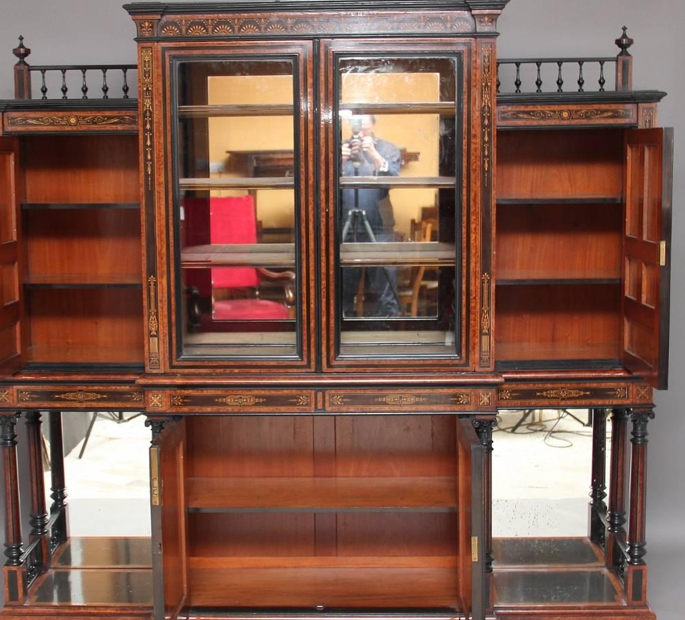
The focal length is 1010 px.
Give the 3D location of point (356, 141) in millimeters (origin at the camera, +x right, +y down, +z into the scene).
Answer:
(48, -589, 3536)

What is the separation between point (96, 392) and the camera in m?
3.66

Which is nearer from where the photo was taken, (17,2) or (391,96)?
(391,96)

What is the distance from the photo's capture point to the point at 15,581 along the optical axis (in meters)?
3.72

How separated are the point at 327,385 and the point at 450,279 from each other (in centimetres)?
57

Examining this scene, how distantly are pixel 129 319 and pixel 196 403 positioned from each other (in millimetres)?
725

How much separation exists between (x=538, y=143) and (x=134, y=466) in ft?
6.88

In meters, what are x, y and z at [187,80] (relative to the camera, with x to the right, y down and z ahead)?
(-0.53, -0.79, 3.48)

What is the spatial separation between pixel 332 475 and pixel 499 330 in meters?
0.89

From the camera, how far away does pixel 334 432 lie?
400 centimetres

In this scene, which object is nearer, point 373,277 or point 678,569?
point 373,277

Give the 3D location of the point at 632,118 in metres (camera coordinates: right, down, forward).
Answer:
(1.05, -0.70, 3.69)

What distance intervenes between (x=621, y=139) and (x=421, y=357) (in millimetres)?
1258

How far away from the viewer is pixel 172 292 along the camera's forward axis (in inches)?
139

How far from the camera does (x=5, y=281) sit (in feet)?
12.3

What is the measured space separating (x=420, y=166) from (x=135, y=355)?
138cm

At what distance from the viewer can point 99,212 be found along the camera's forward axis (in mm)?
4077

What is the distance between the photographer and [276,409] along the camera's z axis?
3555mm

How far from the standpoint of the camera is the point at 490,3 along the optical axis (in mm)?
3383

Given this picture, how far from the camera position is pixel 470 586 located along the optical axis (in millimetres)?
3483
